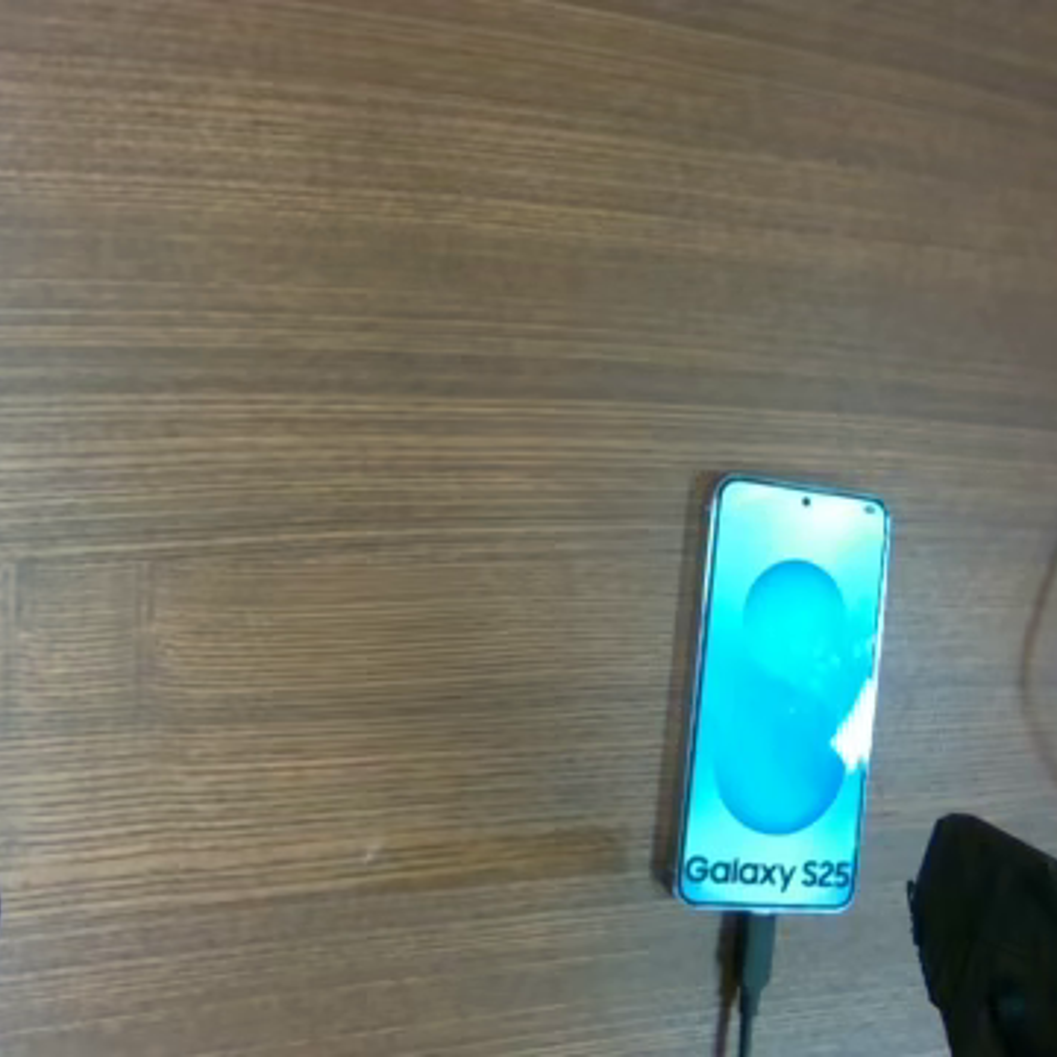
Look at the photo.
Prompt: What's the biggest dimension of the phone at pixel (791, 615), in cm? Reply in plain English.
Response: The length of the phone at pixel (791, 615) is about 14.5 centimeters.

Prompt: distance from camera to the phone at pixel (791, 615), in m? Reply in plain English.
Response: The phone at pixel (791, 615) has a depth from the camera of 0.330 meters.

